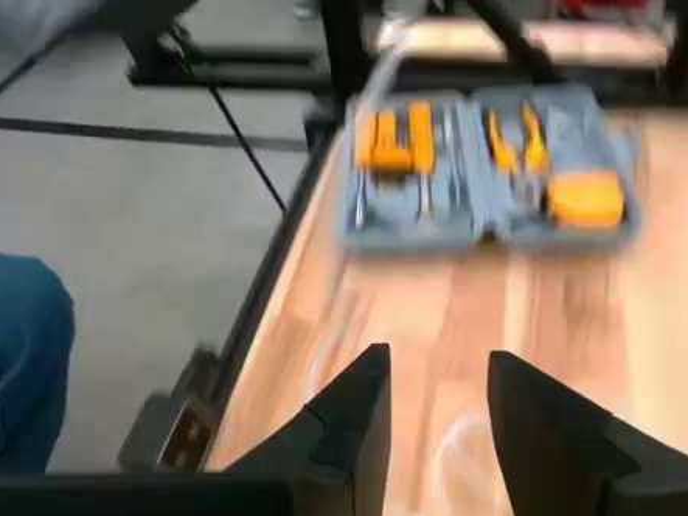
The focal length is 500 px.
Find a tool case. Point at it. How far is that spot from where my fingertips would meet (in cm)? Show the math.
Where the fingertips would meet: pixel (444, 367), depth ≈ 10.9 cm
Tool case: pixel (528, 160), depth ≈ 45.1 cm
Ahead = object depth - fingertip depth = 45.1 - 10.9 = 34.2 cm
Right of the fingertips ≈ 10.9 cm
Down from the fingertips ≈ -12.7 cm
Total distance = √(ahead² + right² + down²) = √(34.2² + 10.9² + (-12.7)²) = 38.1 cm
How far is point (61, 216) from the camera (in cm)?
156.7
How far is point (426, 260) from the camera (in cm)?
41.6
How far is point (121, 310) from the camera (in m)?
1.335
